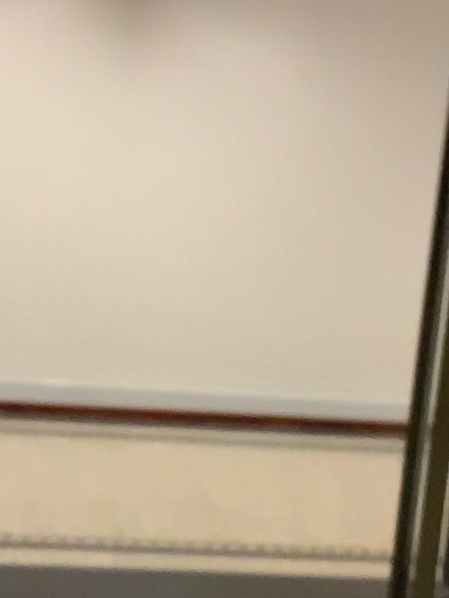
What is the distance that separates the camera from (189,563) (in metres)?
4.74

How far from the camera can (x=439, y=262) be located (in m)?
4.02

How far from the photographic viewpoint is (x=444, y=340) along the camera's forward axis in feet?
13.2

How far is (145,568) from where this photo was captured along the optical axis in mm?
4625
